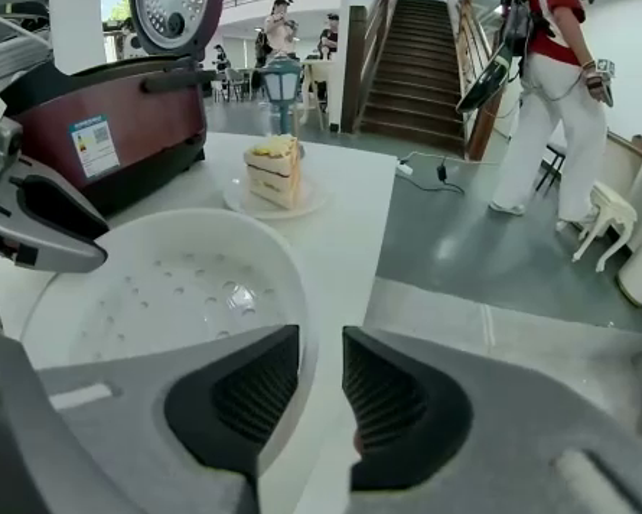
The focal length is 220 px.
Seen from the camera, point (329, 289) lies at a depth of 19.7 centimeters.
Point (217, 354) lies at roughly 7.5 centimeters from the camera.
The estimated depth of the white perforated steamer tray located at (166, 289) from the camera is 17.5 centimeters.
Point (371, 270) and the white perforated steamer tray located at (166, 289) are 19.2 centimeters apart.
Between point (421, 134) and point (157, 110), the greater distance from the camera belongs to point (421, 134).
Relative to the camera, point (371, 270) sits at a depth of 21.3 centimeters.
